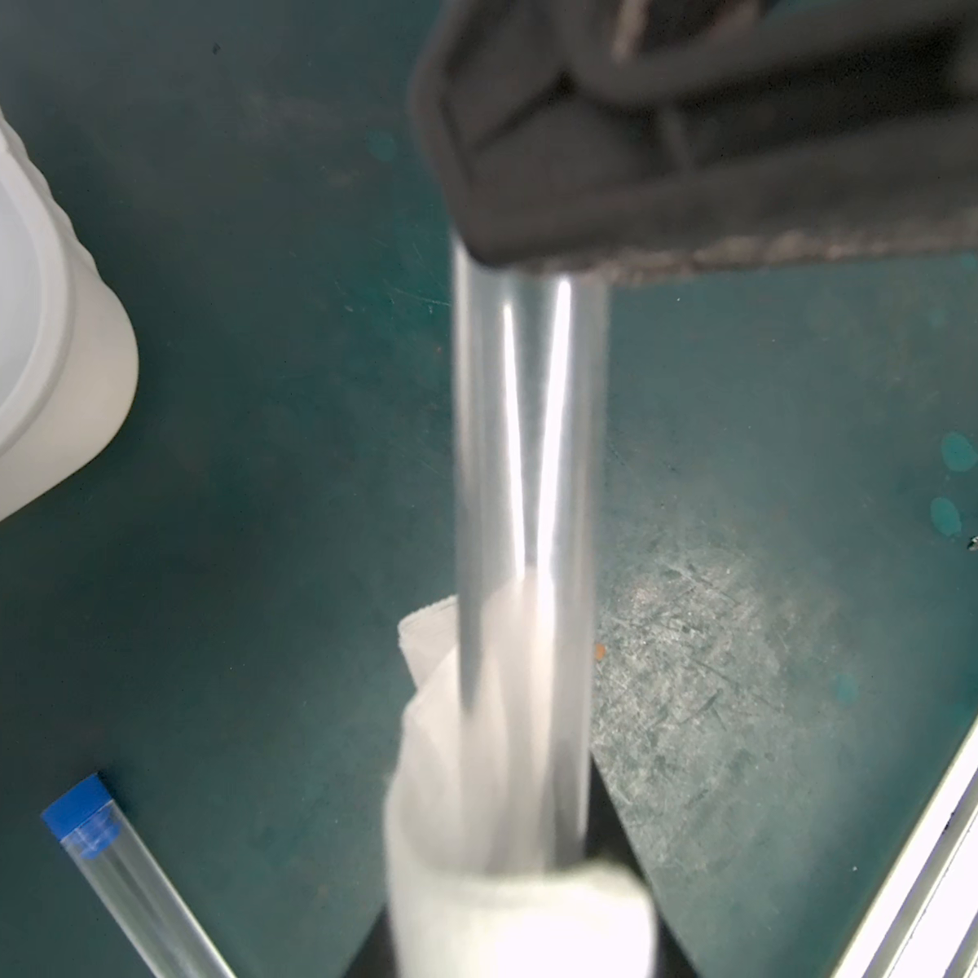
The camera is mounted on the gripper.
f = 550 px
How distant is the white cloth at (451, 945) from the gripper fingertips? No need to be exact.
3 centimetres
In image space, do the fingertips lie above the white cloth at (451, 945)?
yes
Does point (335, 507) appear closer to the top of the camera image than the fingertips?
yes
